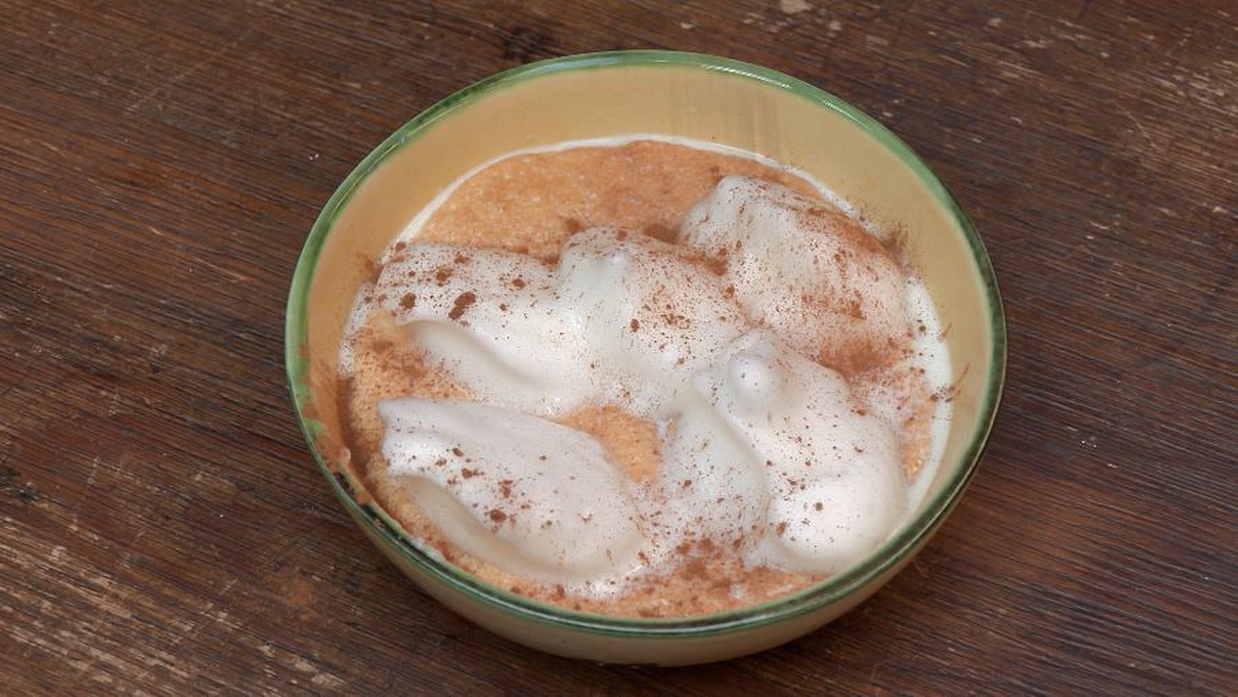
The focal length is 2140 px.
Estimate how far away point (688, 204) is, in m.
0.502
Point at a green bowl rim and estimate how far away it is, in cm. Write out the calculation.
Position in the image: (632, 623)
Opposite edges: (290, 299), (984, 441)
Size in pixels = sqrt((984 - 290)**2 + (441 - 299)**2) = 708 px
True size ~ 13.9 cm
Depth = focal length * true size / size in pixels = 2140 * 13.9 / 708 = 42.0 cm
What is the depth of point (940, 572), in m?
0.481
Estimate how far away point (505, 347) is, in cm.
46.0
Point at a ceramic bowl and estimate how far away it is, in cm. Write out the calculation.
Position in the image: (649, 112)
Opposite edges: (292, 288), (1002, 321)
Size in pixels = sqrt((1002 - 292)**2 + (321 - 288)**2) = 711 px
True size ~ 15.9 cm
Depth = focal length * true size / size in pixels = 2140 * 15.9 / 711 = 47.9 cm
